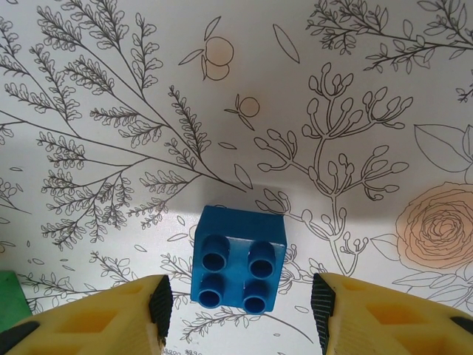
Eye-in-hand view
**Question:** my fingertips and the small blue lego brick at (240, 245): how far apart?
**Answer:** Something like 1.3 centimetres.

